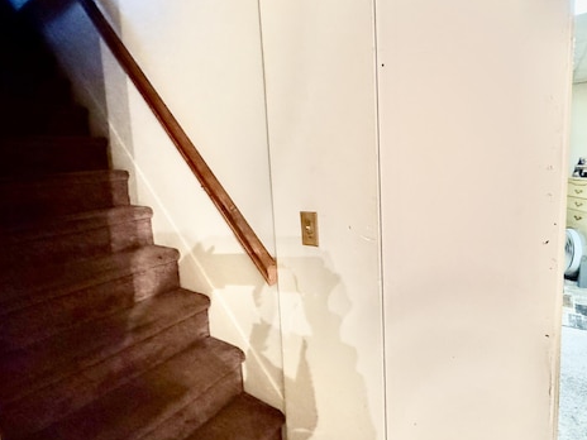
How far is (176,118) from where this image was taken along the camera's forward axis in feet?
5.23

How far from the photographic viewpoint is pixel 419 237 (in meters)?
0.92

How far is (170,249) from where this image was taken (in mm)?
1783

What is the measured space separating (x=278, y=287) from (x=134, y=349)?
646 millimetres

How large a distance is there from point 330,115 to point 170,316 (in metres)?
1.15

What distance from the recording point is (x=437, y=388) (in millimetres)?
981

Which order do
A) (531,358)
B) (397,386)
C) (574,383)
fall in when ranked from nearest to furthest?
(531,358) < (397,386) < (574,383)

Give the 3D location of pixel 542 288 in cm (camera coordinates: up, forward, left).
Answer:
(-16, 76, -59)

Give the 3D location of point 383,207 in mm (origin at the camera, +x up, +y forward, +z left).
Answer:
(40, 976, -274)

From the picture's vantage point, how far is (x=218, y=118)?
4.63 ft

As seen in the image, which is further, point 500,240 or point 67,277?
point 67,277

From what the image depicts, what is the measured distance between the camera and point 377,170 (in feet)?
3.18

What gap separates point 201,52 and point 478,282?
134 centimetres

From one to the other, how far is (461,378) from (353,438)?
1.69 ft

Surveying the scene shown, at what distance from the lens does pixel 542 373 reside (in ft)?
2.62

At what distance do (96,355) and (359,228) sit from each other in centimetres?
110

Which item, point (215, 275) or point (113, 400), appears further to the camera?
point (215, 275)

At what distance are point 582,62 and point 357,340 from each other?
3.85m

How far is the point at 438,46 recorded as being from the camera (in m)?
0.80

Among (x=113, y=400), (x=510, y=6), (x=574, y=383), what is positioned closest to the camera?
(x=510, y=6)

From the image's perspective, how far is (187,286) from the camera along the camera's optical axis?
180cm

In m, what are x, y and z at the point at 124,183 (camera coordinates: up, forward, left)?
(0.21, 1.92, 0.93)

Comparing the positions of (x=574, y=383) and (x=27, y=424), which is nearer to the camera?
(x=27, y=424)
